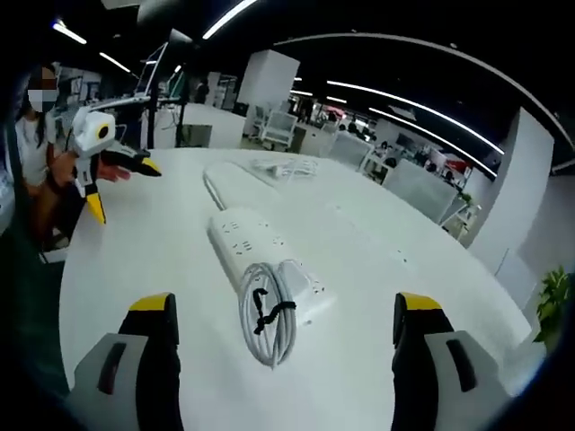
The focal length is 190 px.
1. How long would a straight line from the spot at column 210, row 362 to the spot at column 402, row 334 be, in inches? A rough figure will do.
6 inches
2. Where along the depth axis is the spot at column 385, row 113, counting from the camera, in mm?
4056 millimetres
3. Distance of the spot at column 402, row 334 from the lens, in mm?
67 millimetres
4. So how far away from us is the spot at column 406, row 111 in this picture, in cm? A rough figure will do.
362 centimetres
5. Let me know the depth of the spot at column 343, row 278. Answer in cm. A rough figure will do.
28 centimetres
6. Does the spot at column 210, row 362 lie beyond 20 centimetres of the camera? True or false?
False
